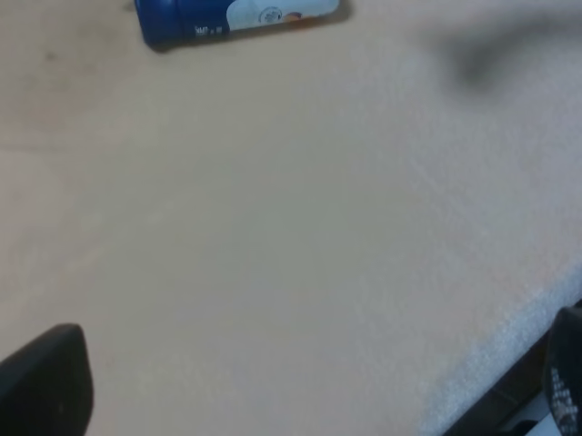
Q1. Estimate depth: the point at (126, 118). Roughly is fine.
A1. 44 cm from the camera.

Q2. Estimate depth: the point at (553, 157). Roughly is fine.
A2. 45 cm from the camera.

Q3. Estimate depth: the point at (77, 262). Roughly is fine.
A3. 37 cm from the camera.

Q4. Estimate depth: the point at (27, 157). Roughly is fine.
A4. 41 cm from the camera.

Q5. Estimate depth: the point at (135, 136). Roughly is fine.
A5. 43 cm from the camera.

